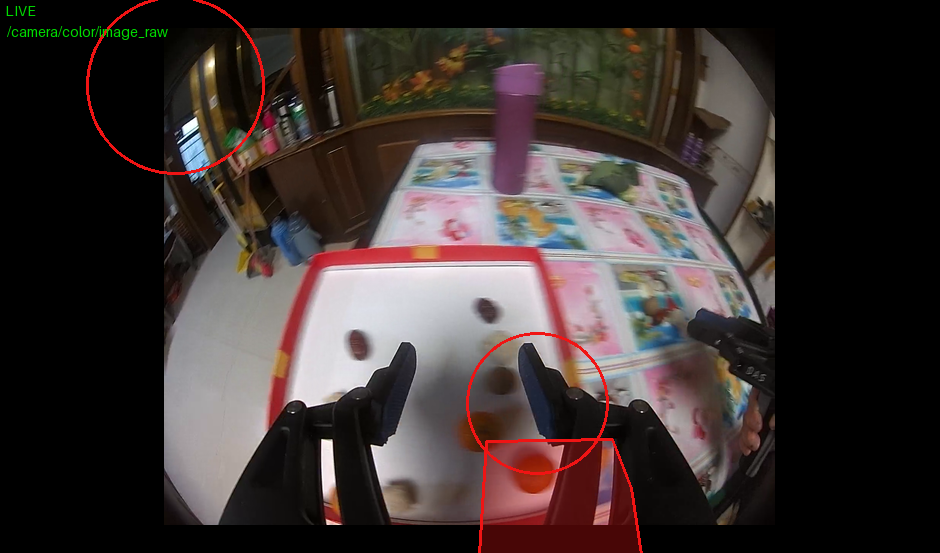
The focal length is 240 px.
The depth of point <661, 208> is 37.2 cm.
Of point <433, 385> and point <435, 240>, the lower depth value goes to point <433, 385>.
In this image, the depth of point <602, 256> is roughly 27.6 cm.
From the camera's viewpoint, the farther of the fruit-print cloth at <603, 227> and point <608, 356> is the fruit-print cloth at <603, 227>.
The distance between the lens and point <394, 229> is 29.9 cm.
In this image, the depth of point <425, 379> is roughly 18.0 cm.
